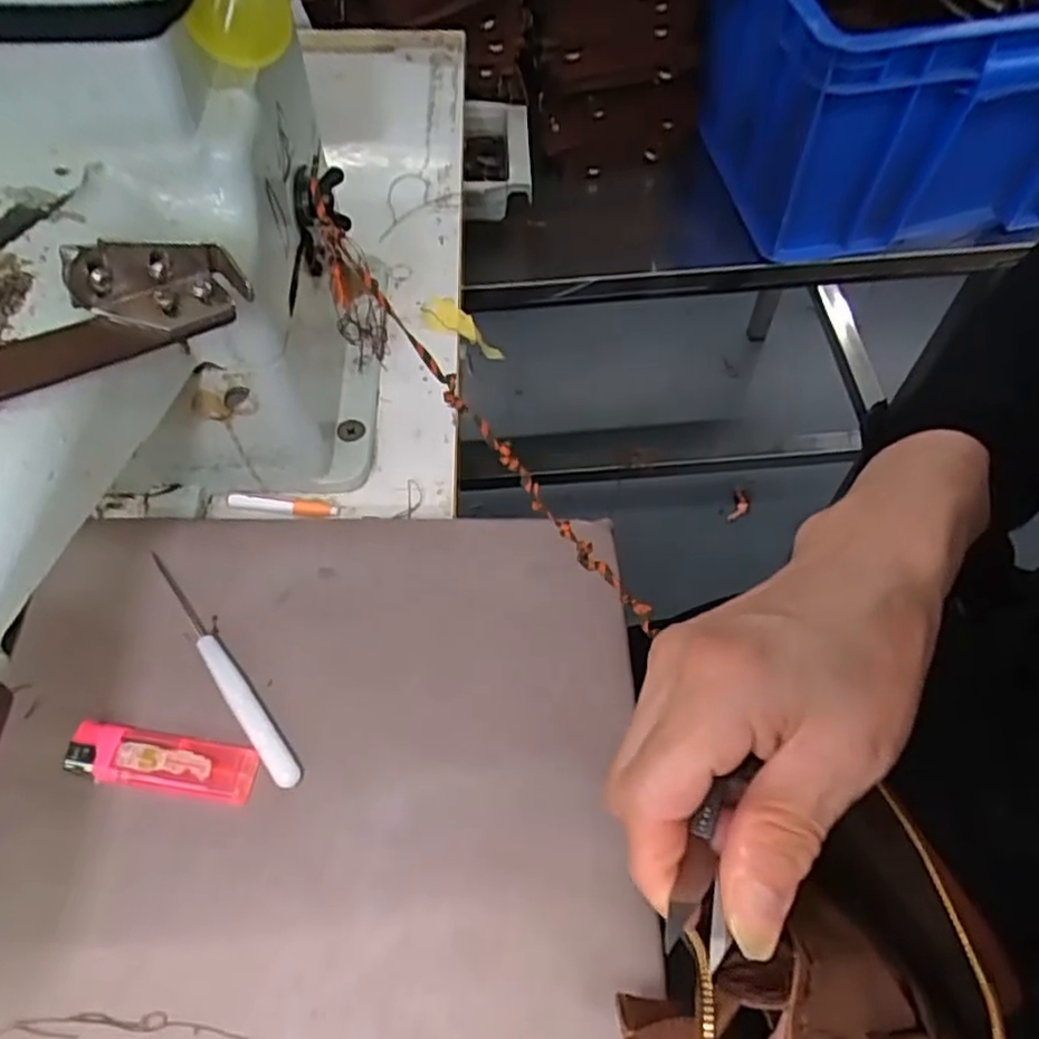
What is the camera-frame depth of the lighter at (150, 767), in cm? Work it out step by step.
Edge pixels: (68, 746), (256, 778)
True size parallel to the image plane ~ 8.1 cm
Size in pixels = sqrt((256 - 68)**2 + (778 - 746)**2) = 191 px
Focal length ~ 740 px
Depth = focal length * true size / size in pixels = 740 * 8.1 / 191 = 31.4 cm
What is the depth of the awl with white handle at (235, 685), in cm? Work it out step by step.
Edge pixels: (154, 552), (295, 787)
True size parallel to the image plane ~ 12.6 cm
Size in pixels = sqrt((295 - 154)**2 + (787 - 552)**2) = 274 px
Depth = focal length * true size / size in pixels = 740 * 12.6 / 274 = 34.0 cm
